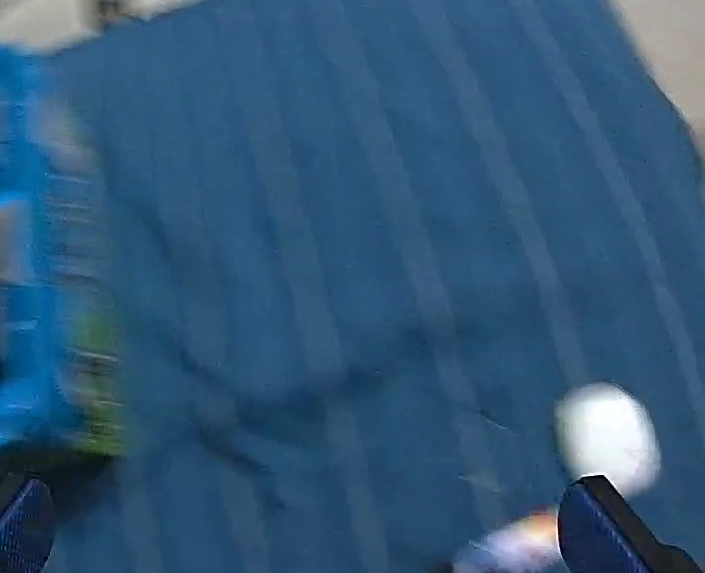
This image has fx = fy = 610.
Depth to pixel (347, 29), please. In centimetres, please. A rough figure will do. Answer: ~41 centimetres.
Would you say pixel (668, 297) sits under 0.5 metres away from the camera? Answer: Yep.
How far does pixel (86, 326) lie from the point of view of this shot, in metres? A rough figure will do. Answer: ~0.32 metres.
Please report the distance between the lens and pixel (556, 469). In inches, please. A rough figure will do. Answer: ~12 inches.
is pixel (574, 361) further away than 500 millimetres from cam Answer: Nope.
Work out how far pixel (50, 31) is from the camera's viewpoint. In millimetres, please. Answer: ~894 millimetres.
